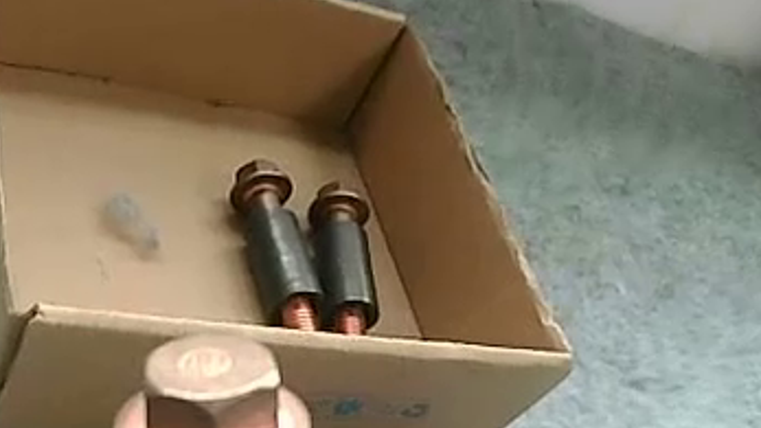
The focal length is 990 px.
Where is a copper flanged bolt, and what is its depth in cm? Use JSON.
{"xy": [279, 257], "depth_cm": 30.0}
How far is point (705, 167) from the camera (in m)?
0.49
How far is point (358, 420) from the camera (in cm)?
26.8
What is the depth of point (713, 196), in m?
0.48
